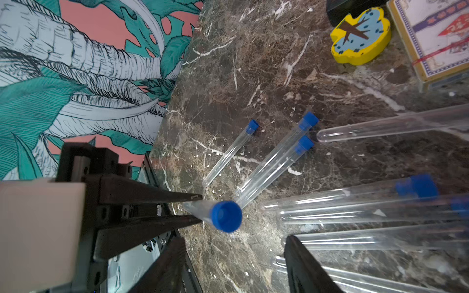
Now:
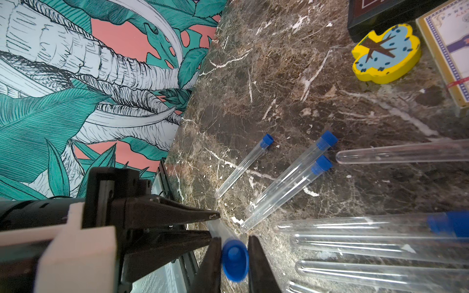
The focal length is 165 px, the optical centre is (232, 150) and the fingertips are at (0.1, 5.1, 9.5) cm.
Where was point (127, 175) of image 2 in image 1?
[105, 155]
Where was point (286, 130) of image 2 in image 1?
[270, 114]
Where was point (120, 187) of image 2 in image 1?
[96, 166]
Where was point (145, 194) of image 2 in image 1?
[124, 176]
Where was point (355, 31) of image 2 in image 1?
[333, 15]
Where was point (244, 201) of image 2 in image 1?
[231, 186]
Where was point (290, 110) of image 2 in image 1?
[274, 95]
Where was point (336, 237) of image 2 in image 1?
[318, 210]
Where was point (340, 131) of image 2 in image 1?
[320, 112]
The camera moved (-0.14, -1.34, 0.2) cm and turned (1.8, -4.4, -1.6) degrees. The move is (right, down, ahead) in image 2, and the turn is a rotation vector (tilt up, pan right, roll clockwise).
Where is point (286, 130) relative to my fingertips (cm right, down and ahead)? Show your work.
Match in image 1: (270, 114)
Lens distortion: small, but non-square pixels can throw off triangulation
Depth: about 24.8 cm
Right of the camera = (x - centre x) * depth / focal length = (286 - 232) * 24.8 / 165 = 8.1 cm
Down from the camera = (y - centre y) * depth / focal length = (130 - 150) * 24.8 / 165 = -3.0 cm
From the fingertips = (right, down, depth) - fingertips = (8.1, -3.0, 24.8) - (0.1, 5.1, 9.5) = (8.0, -8.1, 15.3) cm
Between the fingers? no
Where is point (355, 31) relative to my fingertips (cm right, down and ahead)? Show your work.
Match in image 1: (333, 15)
Lens distortion: small, but non-square pixels can throw off triangulation
Depth: about 18.5 cm
Right of the camera: about 13.9 cm
Down from the camera: about -12.6 cm
From the fingertips = (right, down, depth) - fingertips = (13.9, -12.6, 18.5) - (0.1, 5.1, 9.5) = (13.8, -17.7, 9.0) cm
Between the fingers? no
